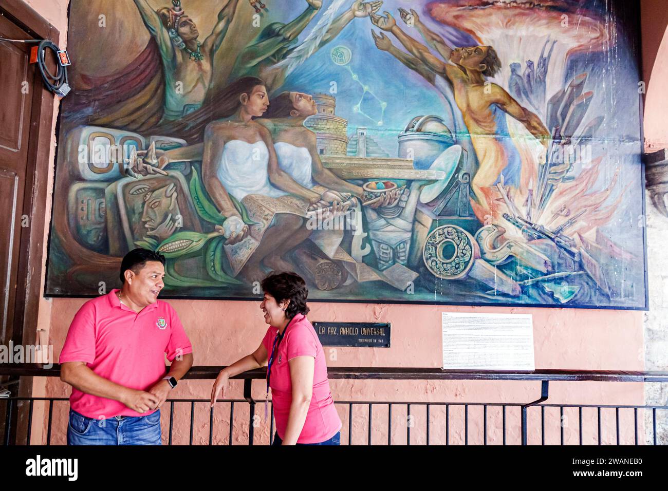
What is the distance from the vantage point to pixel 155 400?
2.16m

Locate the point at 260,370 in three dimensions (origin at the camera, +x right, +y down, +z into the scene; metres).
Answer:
(-0.42, 0.71, 2.51)

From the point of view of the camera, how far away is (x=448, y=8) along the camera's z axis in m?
3.88

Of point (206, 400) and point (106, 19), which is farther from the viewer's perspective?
point (106, 19)

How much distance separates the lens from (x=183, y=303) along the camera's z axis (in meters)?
3.57

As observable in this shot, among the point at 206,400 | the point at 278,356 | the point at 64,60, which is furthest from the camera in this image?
the point at 64,60

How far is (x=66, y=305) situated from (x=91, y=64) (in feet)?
6.53

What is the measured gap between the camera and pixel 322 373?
208 centimetres

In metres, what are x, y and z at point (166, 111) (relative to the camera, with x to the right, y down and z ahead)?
(-1.39, -1.11, 3.66)

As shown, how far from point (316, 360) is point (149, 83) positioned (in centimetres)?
287

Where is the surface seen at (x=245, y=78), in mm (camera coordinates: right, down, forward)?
(-742, -1403, 3725)

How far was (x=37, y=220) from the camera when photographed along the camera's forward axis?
11.2ft

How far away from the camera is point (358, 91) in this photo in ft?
12.4

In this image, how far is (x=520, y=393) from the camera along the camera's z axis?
3633mm

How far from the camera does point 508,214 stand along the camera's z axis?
3.77 metres

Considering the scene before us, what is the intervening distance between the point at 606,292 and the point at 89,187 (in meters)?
4.36

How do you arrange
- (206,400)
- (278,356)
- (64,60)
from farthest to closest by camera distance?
(64,60) > (206,400) > (278,356)

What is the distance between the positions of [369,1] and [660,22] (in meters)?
2.51

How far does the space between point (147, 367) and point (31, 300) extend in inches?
68.9

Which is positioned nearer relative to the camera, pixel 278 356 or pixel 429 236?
pixel 278 356

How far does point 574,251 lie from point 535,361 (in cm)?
98

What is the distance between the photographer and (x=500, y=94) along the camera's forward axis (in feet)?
12.6

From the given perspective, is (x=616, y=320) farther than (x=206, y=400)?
Yes
